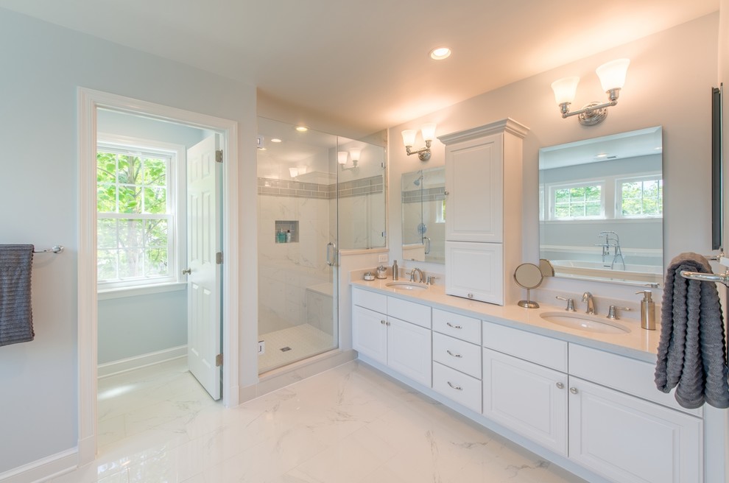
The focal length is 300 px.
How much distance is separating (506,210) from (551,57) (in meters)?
1.01

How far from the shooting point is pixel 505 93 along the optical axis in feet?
7.65

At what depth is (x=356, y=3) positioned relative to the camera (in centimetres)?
149

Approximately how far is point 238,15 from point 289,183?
5.21ft

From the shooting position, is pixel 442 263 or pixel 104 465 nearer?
pixel 104 465

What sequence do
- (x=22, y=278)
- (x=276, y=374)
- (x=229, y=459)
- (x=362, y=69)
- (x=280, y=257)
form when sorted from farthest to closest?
1. (x=280, y=257)
2. (x=276, y=374)
3. (x=362, y=69)
4. (x=229, y=459)
5. (x=22, y=278)

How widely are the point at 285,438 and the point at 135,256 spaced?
2316 mm

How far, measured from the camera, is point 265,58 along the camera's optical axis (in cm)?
197

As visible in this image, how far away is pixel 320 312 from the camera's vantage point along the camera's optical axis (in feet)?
10.4

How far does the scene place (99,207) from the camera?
2.83 meters

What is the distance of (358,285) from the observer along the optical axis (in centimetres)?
297

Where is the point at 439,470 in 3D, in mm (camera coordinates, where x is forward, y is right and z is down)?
(1711, 426, 1303)

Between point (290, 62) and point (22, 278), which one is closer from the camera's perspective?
point (22, 278)

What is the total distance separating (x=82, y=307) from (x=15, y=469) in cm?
85

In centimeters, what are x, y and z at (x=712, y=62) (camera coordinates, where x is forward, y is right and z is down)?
(154, 179, -92)

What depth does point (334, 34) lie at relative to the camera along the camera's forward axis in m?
1.73

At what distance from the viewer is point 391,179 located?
331 cm

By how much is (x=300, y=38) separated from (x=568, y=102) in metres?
1.68

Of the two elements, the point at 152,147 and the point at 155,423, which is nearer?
the point at 155,423

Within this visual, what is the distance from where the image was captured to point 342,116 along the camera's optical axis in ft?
9.79

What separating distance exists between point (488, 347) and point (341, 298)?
1539 mm

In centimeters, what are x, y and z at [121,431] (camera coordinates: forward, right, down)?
(204, -164, 128)

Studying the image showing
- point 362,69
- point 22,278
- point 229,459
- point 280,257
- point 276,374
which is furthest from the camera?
point 280,257
